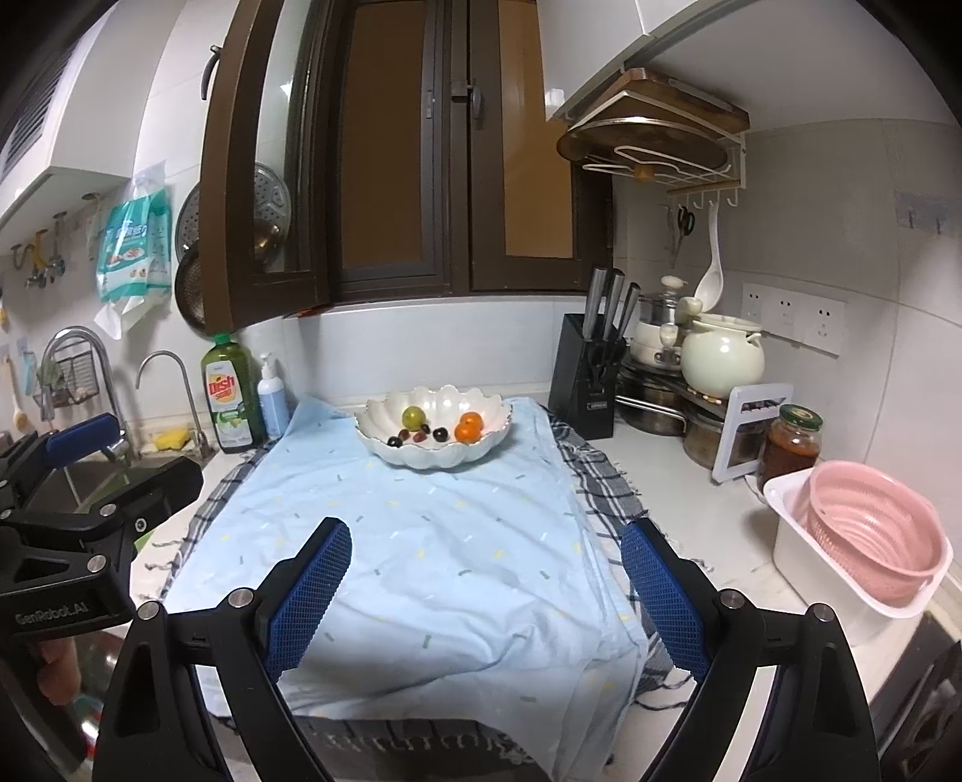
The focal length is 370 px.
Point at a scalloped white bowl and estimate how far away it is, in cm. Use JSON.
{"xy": [445, 405], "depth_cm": 78.1}
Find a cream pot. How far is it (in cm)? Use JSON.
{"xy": [723, 354], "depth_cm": 49.9}
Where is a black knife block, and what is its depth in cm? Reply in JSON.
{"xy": [586, 365], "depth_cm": 65.1}
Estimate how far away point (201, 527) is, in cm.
42.1
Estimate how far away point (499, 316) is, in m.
0.781
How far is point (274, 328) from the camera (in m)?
0.691
